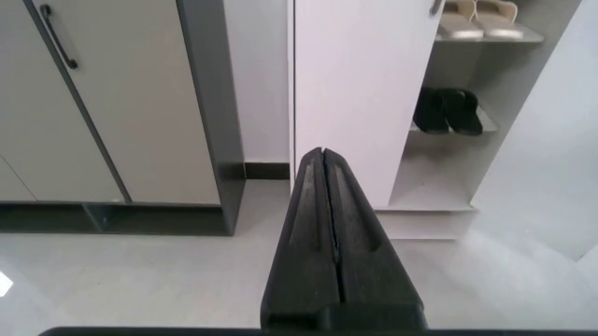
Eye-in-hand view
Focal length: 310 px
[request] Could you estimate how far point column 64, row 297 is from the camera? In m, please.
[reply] 0.723
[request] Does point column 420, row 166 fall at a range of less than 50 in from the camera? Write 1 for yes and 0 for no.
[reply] 1
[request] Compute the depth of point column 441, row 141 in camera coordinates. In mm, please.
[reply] 894
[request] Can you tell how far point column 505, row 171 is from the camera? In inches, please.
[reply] 25.2
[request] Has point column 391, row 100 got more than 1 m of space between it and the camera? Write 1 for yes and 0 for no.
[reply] 0
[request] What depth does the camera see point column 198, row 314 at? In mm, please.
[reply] 689
